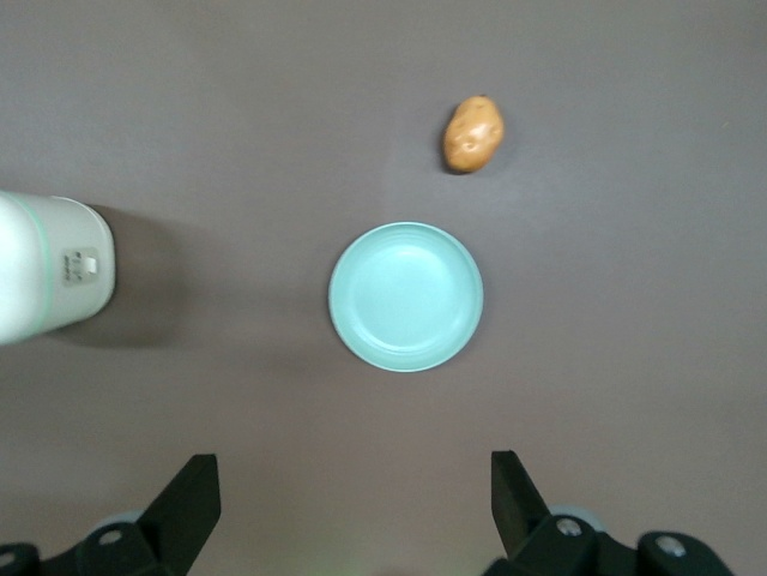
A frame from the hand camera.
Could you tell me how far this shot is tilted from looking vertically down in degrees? 8 deg
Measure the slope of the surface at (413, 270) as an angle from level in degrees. 1 deg
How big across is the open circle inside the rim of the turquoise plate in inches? 7 inches
